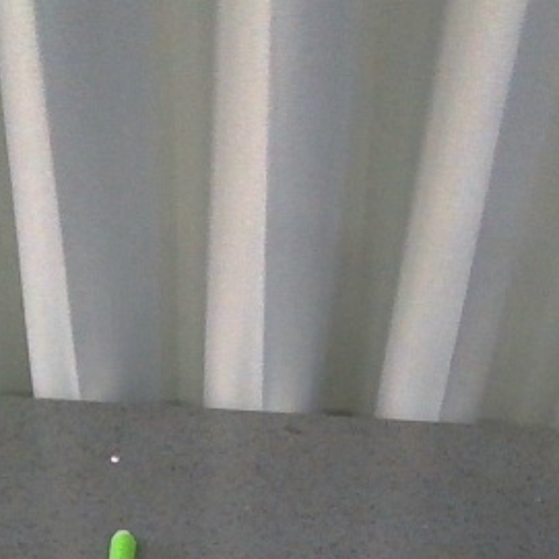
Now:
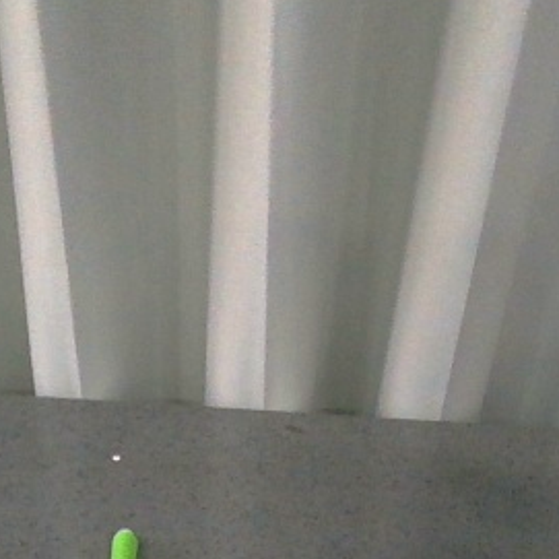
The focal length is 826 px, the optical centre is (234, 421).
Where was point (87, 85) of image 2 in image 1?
[85, 87]
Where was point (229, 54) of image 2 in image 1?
[227, 56]
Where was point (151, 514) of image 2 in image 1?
[149, 516]
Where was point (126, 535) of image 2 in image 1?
[125, 536]
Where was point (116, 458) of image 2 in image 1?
[114, 460]
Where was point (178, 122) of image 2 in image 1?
[175, 124]
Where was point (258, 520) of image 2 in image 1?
[257, 521]
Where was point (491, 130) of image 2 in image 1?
[489, 131]
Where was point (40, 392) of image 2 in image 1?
[38, 394]
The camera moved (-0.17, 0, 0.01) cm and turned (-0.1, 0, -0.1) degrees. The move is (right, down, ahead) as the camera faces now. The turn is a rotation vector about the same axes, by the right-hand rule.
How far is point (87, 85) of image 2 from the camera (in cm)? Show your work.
Match in image 1: (85, 87)
Lens distortion: small
Without the rotation = (85, 87) rotated by (0.1, 0, 0.1) degrees = (85, 85)
Parallax in x = 85 - 87 = -2 px, too small to triangulate
Depth by eye ≈ 55.5 cm
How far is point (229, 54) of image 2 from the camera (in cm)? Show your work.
Match in image 1: (227, 56)
Lens distortion: small
Without the rotation = (227, 56) rotated by (0.1, 0, 0.1) degrees = (228, 54)
Parallax in x = 228 - 229 = -1 px, too small to triangulate
Depth by eye ≈ 53.9 cm
